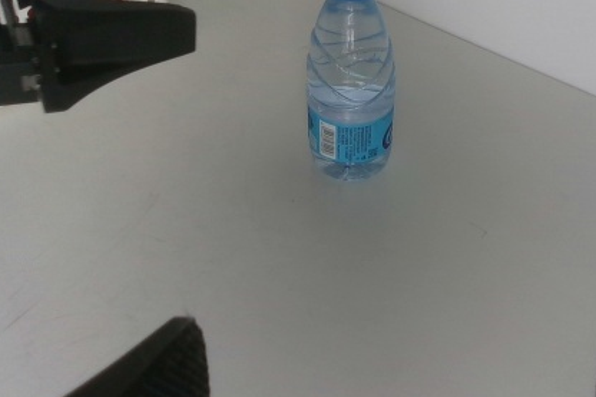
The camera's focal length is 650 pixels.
How far is the bottle near (348, 63) in front of your fingers, counting only the gripper's forward direction?
=> Close to 349 millimetres.
Should the jaws be shifted right to match up with the bottle near (348, 63)? Reply YES or NO.
=> NO.
